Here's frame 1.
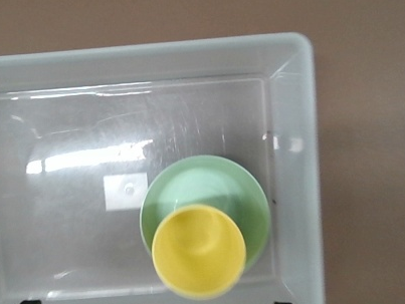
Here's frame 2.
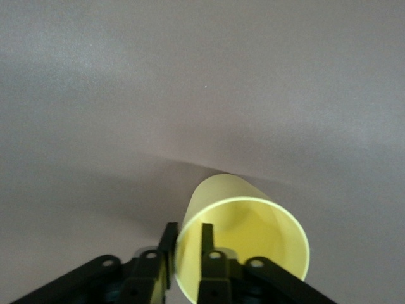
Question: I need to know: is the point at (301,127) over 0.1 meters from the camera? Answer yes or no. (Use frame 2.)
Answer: Yes

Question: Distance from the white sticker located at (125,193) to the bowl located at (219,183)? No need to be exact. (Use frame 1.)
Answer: approx 0.10 meters

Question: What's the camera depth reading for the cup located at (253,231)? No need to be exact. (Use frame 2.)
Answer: Roughly 0.20 meters.

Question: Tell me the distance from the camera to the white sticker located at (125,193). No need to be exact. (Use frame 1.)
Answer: Close to 0.40 meters.

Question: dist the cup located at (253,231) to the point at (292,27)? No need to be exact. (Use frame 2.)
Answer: ~0.16 meters

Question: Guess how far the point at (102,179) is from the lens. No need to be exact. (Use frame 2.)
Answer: Depth: 0.21 meters.

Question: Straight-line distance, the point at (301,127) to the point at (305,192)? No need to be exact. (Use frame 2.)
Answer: The distance is about 0.06 meters.

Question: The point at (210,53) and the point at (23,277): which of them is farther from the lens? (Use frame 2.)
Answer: The point at (23,277), I'd say.

